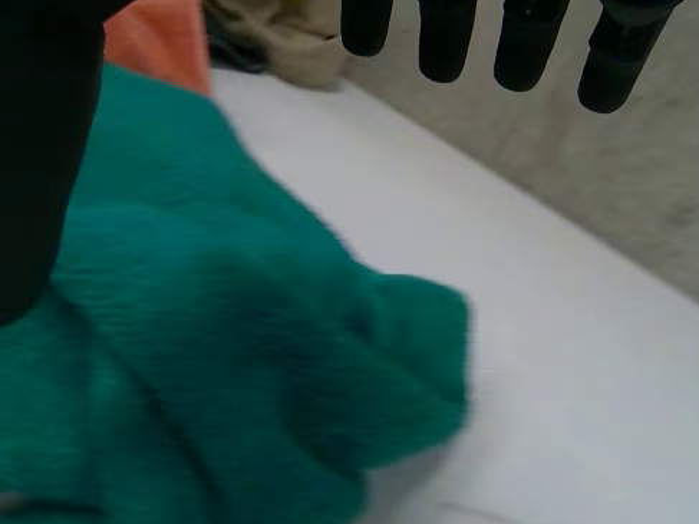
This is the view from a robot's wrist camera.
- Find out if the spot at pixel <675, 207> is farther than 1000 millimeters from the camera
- no
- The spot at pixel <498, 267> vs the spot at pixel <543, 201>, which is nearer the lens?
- the spot at pixel <498, 267>
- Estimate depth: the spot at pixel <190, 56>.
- approximately 571 millimeters
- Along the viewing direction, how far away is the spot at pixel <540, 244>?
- approximately 601 millimeters
